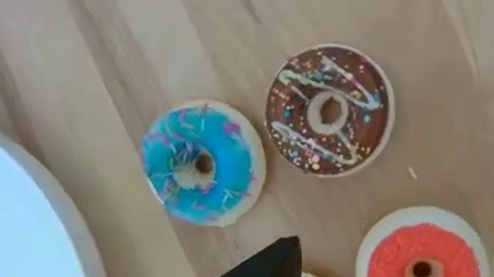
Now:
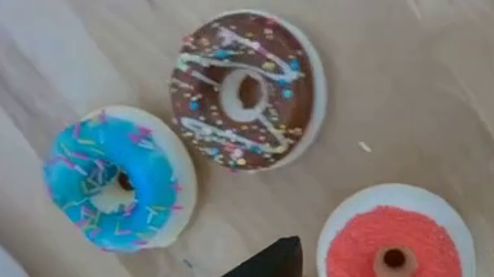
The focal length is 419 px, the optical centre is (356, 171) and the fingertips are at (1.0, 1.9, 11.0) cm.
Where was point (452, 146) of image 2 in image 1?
[483, 185]
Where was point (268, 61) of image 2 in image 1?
[357, 90]
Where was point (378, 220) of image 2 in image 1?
[420, 234]
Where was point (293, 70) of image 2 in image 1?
[375, 101]
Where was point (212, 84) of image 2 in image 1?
[304, 99]
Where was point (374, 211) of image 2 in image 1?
[417, 226]
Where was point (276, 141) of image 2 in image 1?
[349, 154]
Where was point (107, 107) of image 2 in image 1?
[208, 100]
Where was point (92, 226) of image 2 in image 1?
[172, 197]
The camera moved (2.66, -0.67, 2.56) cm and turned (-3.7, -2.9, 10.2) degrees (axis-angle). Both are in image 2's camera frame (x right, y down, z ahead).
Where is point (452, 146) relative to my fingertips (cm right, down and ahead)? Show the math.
Same point in image 1: (483, 185)
Lens distortion: small
Corrected for the turn = (483, 185) rotated by (3.7, 2.9, -10.2) degrees = (505, 133)
Disparity in x = 505 - 452 = 53 px
Pixels from centre = 505 - 356 = 149 px
Depth = (focal length · move right - pixels from centre · move ahead) / disparity = (419 · 2.66 - 149 · 2.56) / 53 = (1114.54 - 381.44) / 53 = 733.1 / 53 = 13.8 cm
Right of the camera = (x - centre x) · depth / focal length = (452 - 356) · 13.8 / 419 = 3.2 cm
Down from the camera = (y - centre y) · depth / focal length = (146 - 171) · 13.8 / 419 = -0.8 cm
From the fingertips = (right, down, depth) - fingertips = (3.2, -0.8, 13.8) - (1.0, 1.9, 11.0) = (2.2, -2.7, 2.8) cm
Between the fingers? no
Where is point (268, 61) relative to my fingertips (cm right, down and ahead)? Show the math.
Same point in image 1: (357, 90)
Lens distortion: small
Corrected for the turn = (357, 90) rotated by (3.7, 2.9, -10.2) degrees = (361, 61)
Disparity in x = 361 - 268 = 93 px
Pixels from centre = 361 - 356 = 5 px
Depth = (focal length · move right - pixels from centre · move ahead) / disparity = (419 · 2.66 - 5 · 2.56) / 93 = (1114.54 - 12.8) / 93 = 1101.74 / 93 = 11.8 cm
Right of the camera = (x - centre x) · depth / focal length = (268 - 356) · 11.8 / 419 = -2.5 cm
Down from the camera = (y - centre y) · depth / focal length = (61 - 171) · 11.8 / 419 = -3.1 cm
From the fingertips = (right, down, depth) - fingertips = (-2.5, -3.1, 11.8) - (1.0, 1.9, 11.0) = (-3.5, -5.0, 0.8) cm
Between the fingers? no
